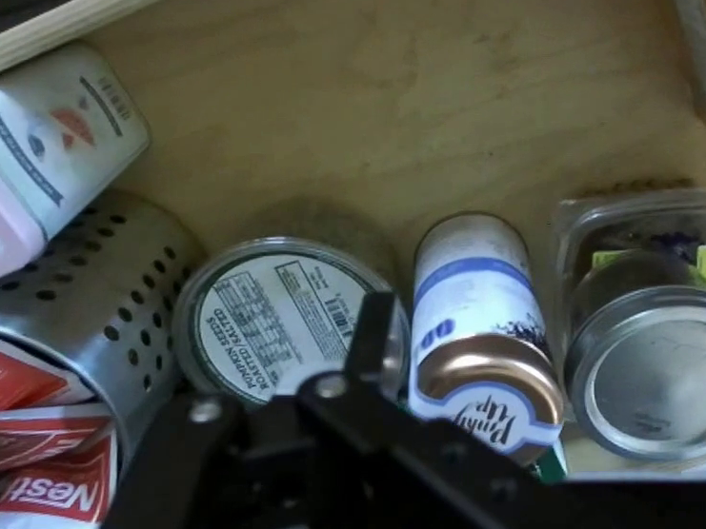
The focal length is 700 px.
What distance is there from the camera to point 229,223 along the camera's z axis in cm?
41.3

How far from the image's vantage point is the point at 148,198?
408mm

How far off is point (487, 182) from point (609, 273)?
94 mm

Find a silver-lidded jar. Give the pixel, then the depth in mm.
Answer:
(673, 373), 287 mm

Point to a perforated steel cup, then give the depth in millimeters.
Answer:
(138, 303), 347 millimeters

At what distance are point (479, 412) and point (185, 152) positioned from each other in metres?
0.217

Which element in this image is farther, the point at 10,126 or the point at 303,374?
the point at 303,374

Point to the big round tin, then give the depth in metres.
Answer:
[277,318], 0.360 metres

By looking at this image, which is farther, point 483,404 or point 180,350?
point 180,350

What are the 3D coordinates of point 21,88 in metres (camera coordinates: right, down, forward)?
(-0.134, -0.072, 0.304)

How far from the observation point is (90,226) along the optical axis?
36.7 cm

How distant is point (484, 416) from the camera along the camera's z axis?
0.287 meters

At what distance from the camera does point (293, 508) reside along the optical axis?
120 mm

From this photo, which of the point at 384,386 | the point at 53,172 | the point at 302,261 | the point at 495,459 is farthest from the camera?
the point at 302,261

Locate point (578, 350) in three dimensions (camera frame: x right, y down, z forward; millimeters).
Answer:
(97, 37, 293)

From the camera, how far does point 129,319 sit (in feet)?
1.106

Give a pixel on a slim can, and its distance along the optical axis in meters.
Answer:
[467, 292], 0.321 meters

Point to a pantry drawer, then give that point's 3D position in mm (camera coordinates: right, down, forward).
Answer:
(414, 55), at (32, -108, 357)

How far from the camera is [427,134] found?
37.5 cm

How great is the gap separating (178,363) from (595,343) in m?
0.208

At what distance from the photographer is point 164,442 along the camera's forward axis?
0.344 feet

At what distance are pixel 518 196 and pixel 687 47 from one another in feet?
0.388
